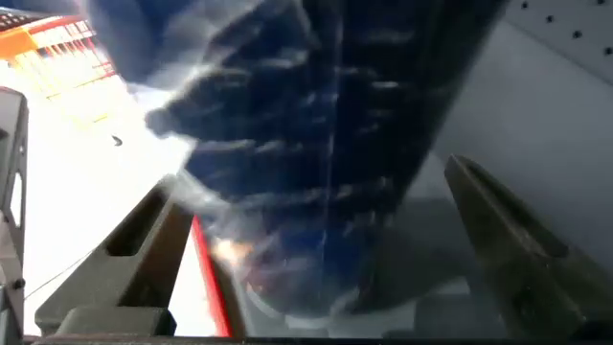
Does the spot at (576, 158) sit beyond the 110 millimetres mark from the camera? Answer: Yes.
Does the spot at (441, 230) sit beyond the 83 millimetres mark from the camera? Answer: Yes.
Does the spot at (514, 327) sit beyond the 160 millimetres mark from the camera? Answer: No.
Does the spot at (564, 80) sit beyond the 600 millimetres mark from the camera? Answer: No.
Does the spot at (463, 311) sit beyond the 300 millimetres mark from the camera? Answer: No.
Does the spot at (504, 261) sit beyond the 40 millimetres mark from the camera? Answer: Yes.
